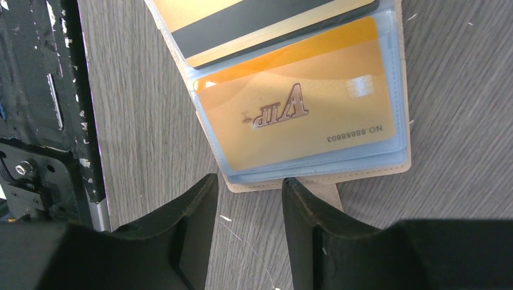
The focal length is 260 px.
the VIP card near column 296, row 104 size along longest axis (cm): 8.4
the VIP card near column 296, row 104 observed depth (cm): 12.0
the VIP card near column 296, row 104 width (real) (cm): 5.3
